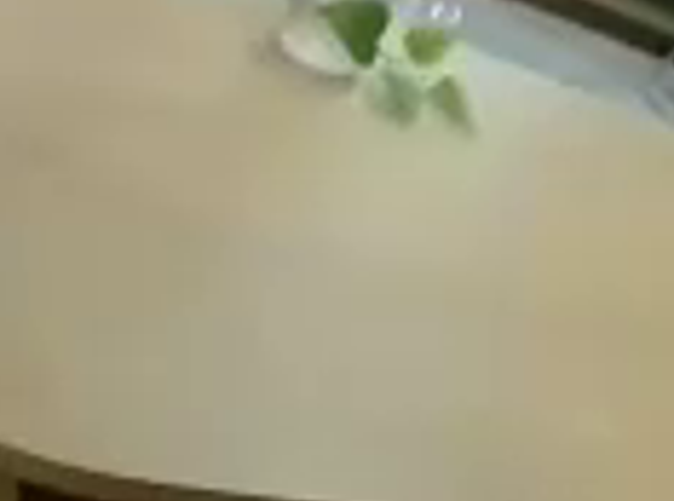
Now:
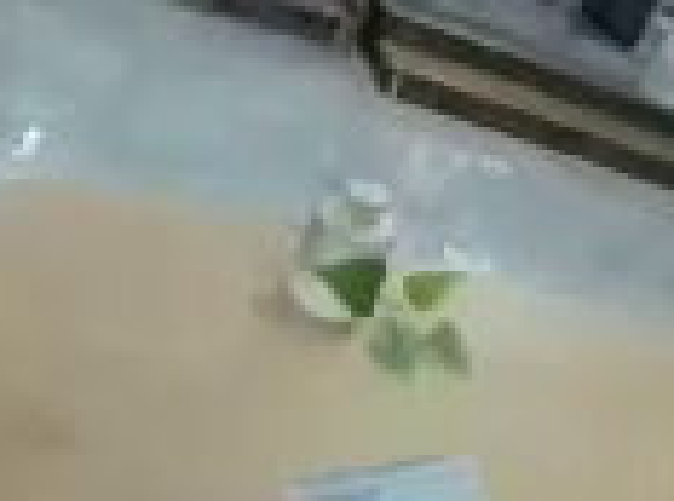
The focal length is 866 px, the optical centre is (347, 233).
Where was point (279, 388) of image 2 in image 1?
[274, 130]
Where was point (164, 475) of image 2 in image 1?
[165, 193]
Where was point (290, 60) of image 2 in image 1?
out of view
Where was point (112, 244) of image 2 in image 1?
out of view
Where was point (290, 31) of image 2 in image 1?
out of view
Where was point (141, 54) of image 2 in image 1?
out of view
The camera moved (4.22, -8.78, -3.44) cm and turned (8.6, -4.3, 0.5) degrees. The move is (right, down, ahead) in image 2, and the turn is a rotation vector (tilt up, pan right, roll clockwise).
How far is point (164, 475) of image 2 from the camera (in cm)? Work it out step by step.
Match in image 1: (165, 193)
Lens distortion: too large to triangulate
Depth by eye: about 45.8 cm
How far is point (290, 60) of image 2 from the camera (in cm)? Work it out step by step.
Match in image 1: out of view, so can't triangulate
Depth by eye: about 283.7 cm
